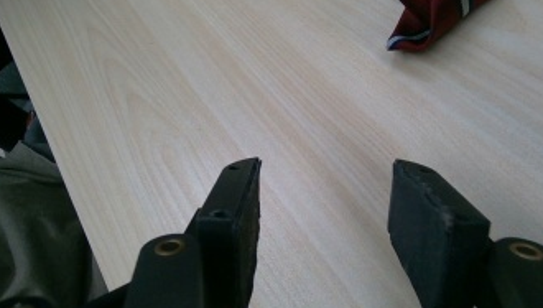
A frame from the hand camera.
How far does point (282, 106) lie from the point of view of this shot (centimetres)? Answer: 18.9 centimetres
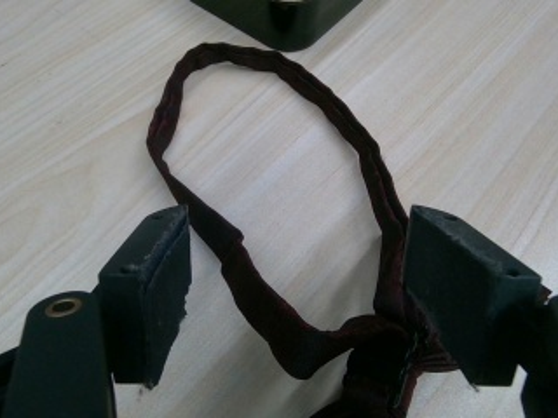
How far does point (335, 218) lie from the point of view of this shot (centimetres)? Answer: 16.8 centimetres
